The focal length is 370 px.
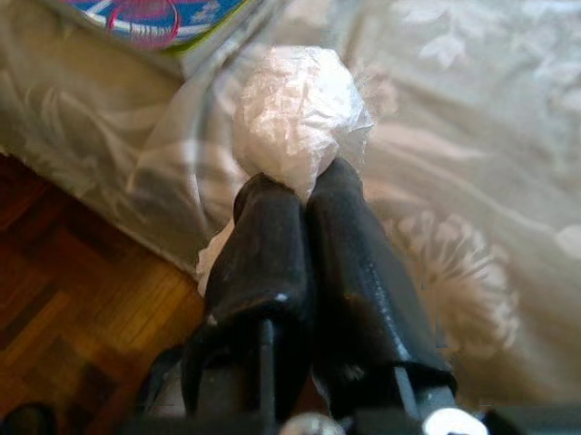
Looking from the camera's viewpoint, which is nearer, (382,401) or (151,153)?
(382,401)

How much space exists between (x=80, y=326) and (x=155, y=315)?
0.404 ft

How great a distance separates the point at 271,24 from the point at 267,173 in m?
0.196

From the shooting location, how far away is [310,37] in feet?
0.777

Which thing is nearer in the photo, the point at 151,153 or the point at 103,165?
the point at 151,153

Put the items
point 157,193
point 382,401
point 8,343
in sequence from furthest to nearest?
point 8,343 > point 157,193 > point 382,401

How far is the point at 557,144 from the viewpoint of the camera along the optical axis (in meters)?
0.220

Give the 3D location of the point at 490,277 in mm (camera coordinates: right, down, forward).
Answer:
(114, 35, 204)

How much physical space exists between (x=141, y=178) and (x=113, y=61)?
7.7cm

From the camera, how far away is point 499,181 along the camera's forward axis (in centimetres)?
21.3

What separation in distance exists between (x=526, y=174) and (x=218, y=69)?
198 mm

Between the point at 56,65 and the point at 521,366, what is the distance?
34.5 centimetres

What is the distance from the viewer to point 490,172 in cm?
21.5

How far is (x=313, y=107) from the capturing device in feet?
0.250

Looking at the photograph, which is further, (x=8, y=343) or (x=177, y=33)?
(x=8, y=343)

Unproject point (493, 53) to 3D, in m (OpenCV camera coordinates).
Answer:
(0.137, -0.109, 0.239)

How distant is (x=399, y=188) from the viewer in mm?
208

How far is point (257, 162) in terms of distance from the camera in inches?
2.99

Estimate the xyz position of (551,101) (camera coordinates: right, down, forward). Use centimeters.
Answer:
(16.8, -7.3, 22.9)

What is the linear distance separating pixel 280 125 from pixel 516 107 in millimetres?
218

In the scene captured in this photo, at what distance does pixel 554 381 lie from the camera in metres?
0.206

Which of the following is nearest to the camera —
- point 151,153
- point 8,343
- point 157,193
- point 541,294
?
point 541,294

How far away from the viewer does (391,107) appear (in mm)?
223
